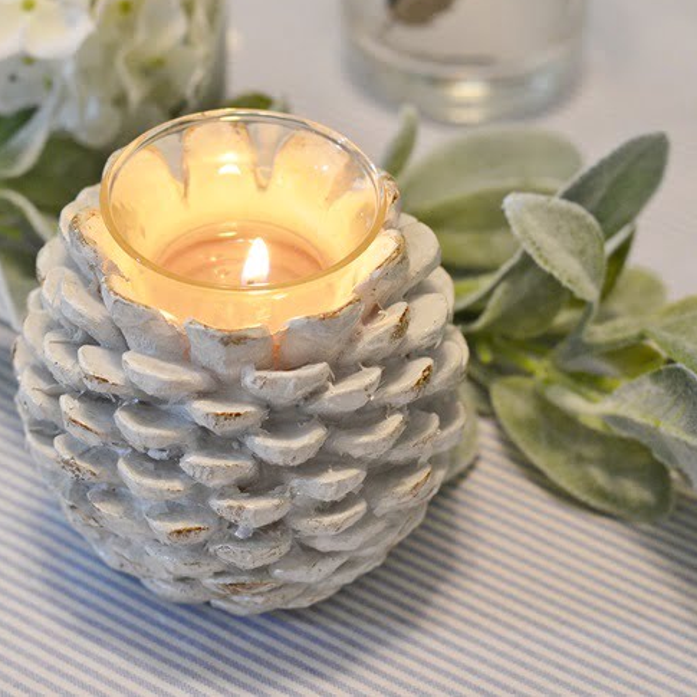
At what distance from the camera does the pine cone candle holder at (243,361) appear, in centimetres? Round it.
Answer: Estimated at 38 centimetres.
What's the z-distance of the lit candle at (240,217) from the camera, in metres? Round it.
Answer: About 0.44 metres from the camera.
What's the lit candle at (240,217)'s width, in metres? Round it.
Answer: I'd estimate 0.06 metres.
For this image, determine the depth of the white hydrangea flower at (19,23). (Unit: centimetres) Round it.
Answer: About 46 centimetres from the camera.
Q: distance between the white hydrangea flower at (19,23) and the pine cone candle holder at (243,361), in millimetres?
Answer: 131 millimetres or so.
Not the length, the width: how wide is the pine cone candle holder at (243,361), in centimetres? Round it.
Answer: 9 centimetres wide.
